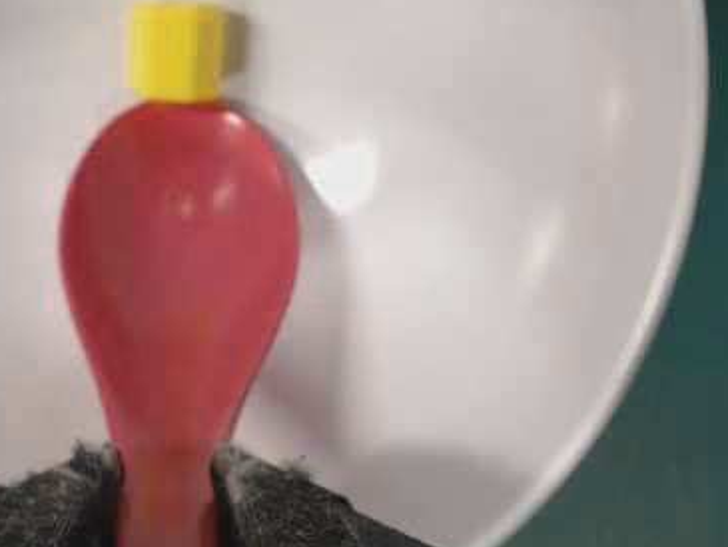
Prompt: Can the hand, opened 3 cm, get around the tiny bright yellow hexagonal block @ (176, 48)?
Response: yes

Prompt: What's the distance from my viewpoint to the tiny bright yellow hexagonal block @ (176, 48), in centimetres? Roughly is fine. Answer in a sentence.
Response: The distance from the camera to the tiny bright yellow hexagonal block @ (176, 48) is 21 cm.

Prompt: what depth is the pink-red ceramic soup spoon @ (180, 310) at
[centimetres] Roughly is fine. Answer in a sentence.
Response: The depth of the pink-red ceramic soup spoon @ (180, 310) is 19 cm.

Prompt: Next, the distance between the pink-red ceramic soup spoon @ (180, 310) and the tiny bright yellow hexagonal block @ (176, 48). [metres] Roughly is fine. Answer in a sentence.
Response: The 3D distance between the pink-red ceramic soup spoon @ (180, 310) and the tiny bright yellow hexagonal block @ (176, 48) comes to 0.05 m.

